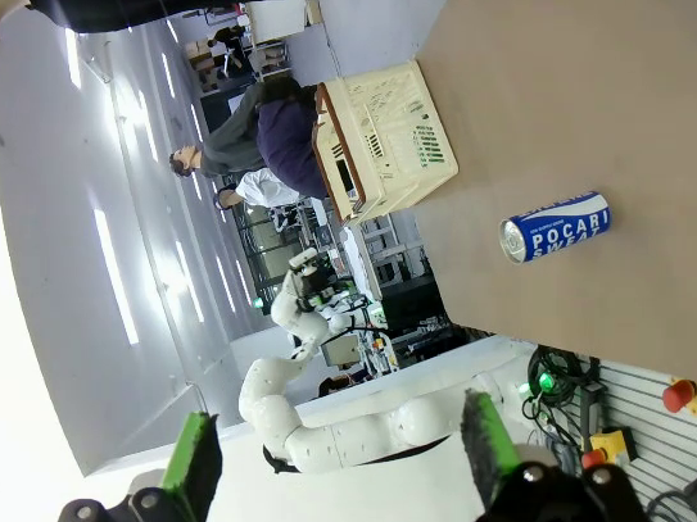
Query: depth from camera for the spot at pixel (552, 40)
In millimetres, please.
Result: 475 millimetres
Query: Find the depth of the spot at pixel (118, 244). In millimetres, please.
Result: 3349 millimetres
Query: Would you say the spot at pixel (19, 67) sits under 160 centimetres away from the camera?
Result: nope
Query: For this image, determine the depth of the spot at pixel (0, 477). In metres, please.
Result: 1.760 metres
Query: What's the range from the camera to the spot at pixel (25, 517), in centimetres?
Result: 177.0 centimetres
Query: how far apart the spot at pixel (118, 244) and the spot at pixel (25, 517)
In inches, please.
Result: 86.1 inches
